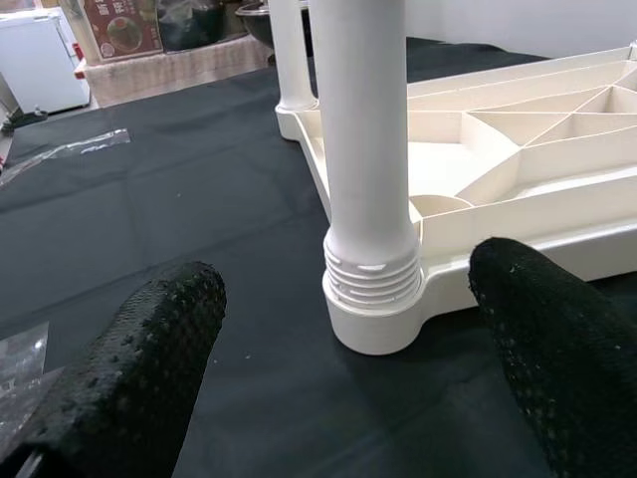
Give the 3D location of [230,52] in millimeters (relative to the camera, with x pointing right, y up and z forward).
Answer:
(-271, 531, 1174)

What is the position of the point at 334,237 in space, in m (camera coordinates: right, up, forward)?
(0.005, -0.001, 0.188)

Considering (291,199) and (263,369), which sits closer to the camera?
(263,369)

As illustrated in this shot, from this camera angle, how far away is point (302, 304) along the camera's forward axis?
257 mm

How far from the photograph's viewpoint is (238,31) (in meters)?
1.219

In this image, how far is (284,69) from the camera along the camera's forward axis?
0.450m

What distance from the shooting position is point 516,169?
1.029 feet

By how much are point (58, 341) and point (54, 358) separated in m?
0.015

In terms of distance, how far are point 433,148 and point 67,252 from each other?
0.349 meters

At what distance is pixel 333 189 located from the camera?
0.175 metres

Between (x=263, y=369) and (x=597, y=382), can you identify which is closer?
(x=597, y=382)

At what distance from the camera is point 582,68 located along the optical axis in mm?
459

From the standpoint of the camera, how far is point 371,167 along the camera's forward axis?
0.159 metres

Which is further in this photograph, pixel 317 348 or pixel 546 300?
pixel 317 348

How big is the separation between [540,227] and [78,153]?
53.8 centimetres

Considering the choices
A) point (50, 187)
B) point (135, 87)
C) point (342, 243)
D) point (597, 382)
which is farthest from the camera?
point (135, 87)

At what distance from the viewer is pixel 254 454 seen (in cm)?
18.3

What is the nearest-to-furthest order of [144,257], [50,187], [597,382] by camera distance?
[597,382] → [144,257] → [50,187]

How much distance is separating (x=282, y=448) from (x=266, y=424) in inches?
0.58

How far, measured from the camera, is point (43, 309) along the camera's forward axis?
280 millimetres

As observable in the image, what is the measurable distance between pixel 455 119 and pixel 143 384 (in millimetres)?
404

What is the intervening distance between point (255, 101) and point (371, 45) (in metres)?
0.524

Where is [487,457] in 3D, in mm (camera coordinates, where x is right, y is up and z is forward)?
(69, -95, 171)
